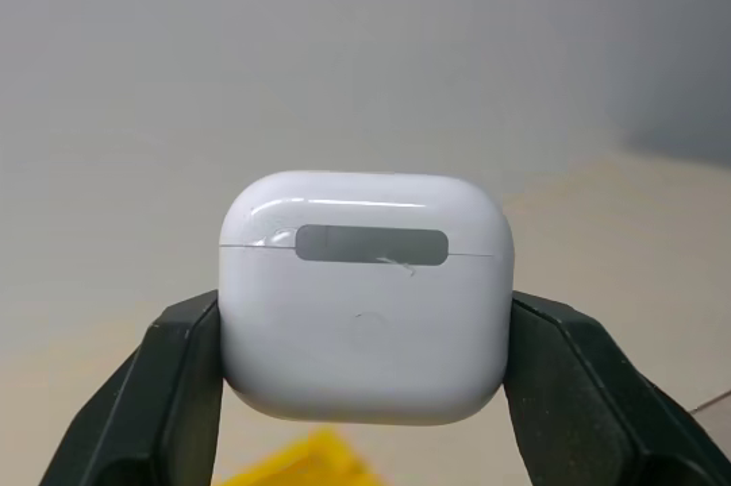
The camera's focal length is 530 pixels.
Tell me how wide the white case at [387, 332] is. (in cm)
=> About 4.9 cm
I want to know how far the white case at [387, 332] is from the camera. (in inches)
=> About 3.5 in
